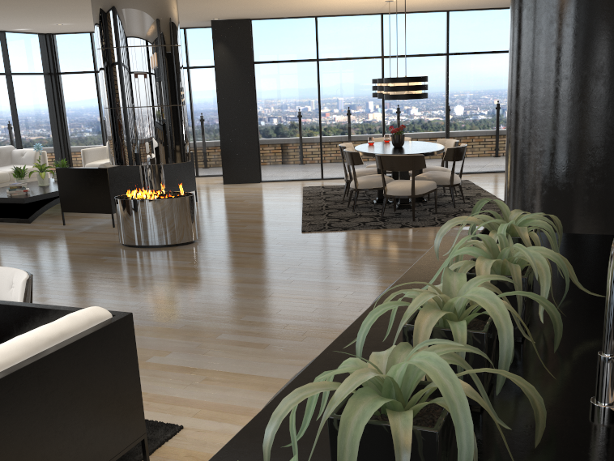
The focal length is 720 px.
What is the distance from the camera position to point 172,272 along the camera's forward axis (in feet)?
21.9

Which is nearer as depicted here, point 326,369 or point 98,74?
point 326,369

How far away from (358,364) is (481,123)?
12.1m

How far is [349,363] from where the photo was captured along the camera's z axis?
104 centimetres

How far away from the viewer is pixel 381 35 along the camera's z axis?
12.3 metres

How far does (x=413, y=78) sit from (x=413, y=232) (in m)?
1.93

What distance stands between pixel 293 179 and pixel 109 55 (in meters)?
5.73

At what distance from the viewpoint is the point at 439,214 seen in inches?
352

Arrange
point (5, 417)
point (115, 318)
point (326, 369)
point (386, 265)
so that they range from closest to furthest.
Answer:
point (326, 369)
point (5, 417)
point (115, 318)
point (386, 265)

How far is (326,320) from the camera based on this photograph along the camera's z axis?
5.11 m

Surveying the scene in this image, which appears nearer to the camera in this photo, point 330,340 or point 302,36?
point 330,340

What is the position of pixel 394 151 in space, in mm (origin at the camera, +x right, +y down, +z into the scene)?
(1131, -1014, 9291)

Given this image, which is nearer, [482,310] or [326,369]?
[482,310]

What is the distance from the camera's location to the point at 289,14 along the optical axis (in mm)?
11905

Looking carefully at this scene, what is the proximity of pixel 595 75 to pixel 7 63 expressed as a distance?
1152 cm

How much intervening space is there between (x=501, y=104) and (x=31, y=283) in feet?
33.1

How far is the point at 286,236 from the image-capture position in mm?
8105

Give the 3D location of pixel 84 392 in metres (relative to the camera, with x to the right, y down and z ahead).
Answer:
(-0.85, 0.62, 2.72)

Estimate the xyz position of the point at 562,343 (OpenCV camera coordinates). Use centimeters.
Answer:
(56, 25, 154)

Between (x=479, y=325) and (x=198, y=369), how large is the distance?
10.5 feet

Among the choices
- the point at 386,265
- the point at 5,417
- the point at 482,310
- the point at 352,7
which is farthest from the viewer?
the point at 352,7

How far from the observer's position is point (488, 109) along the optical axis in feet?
41.1

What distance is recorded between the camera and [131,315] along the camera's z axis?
2.98 m
